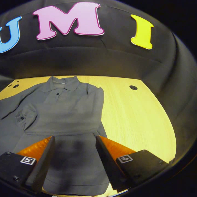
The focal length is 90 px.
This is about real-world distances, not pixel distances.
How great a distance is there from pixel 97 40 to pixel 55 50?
239mm

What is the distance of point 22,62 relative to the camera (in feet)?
1.235

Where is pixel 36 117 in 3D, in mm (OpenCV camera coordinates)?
(-223, 80, 254)

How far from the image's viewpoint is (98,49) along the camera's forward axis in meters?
0.422

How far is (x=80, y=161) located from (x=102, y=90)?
30.7 cm

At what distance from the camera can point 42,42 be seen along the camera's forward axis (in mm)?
310

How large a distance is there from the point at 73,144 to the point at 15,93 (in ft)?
1.729

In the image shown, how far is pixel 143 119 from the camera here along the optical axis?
0.327 meters

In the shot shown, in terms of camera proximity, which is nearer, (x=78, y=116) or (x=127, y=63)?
(x=78, y=116)

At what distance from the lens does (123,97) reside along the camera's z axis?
0.431 meters

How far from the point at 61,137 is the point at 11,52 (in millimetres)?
654

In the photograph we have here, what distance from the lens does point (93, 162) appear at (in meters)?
0.176

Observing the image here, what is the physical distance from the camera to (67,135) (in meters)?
0.236

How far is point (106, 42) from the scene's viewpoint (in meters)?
0.383

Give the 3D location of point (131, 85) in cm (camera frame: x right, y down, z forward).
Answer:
(22.5, -9.7, 55.0)

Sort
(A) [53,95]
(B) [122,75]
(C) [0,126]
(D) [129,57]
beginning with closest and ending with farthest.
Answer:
(C) [0,126], (A) [53,95], (D) [129,57], (B) [122,75]

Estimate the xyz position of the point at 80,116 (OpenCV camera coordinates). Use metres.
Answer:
(-0.058, 0.068, 0.287)

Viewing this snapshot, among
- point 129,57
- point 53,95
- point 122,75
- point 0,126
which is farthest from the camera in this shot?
point 122,75

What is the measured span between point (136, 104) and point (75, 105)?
0.929 ft

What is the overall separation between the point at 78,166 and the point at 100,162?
0.059 meters

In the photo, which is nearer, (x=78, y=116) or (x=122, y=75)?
(x=78, y=116)

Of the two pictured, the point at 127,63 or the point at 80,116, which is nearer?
the point at 80,116

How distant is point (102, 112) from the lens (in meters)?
0.337
